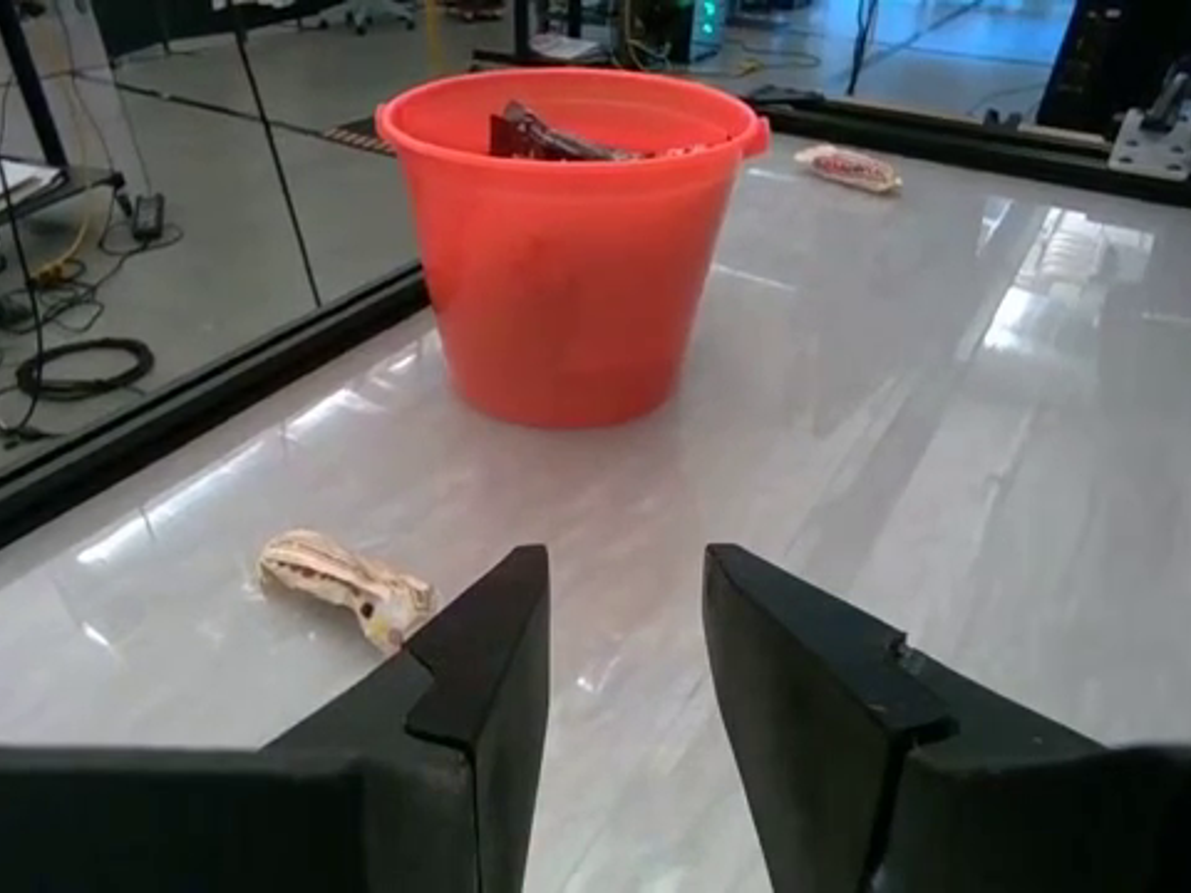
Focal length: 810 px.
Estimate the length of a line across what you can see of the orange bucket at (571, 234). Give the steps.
Real size ~ 17.1 cm
Edges: (571, 68), (571, 427)
Size in pixels = 427 - 68 = 359 px
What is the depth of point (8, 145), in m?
2.781
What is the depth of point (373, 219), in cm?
271.6
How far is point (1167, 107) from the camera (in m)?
0.581
